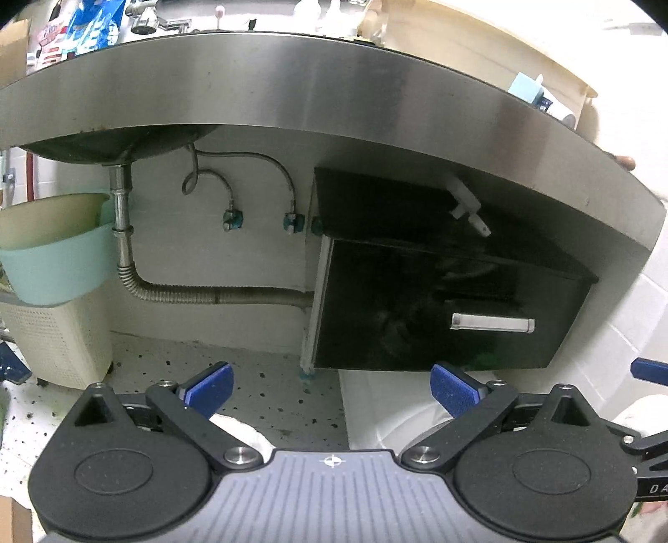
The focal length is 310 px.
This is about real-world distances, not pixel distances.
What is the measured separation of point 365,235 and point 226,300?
404mm

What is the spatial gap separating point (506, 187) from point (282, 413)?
839mm

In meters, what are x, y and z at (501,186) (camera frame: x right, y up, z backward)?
(0.431, 0.273, -0.680)

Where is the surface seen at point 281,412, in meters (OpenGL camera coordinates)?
(-0.143, -0.330, -0.807)

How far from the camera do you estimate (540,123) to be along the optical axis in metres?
0.195

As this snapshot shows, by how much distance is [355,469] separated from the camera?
59 millimetres

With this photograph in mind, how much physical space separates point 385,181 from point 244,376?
0.672 m

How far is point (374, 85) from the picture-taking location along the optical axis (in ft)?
0.603

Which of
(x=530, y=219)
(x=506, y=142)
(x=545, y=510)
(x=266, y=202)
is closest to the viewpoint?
(x=545, y=510)

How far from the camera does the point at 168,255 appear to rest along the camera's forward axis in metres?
0.770

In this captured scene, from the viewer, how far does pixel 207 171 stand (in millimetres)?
663

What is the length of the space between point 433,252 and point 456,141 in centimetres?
15.5

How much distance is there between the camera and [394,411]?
520 millimetres

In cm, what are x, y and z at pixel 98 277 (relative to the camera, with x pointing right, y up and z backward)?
(-47.8, 3.3, -50.1)

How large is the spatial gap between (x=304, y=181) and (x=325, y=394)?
59.4cm

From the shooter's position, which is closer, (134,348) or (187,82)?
(187,82)

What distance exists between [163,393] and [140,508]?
5.1cm

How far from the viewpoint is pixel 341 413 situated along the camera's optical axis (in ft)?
2.742

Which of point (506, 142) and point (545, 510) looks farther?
point (506, 142)

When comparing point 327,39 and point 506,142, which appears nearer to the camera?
point 327,39

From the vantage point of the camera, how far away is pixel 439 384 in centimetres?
13.2

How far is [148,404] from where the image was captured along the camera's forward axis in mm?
82

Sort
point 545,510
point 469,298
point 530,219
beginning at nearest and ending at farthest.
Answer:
point 545,510, point 469,298, point 530,219
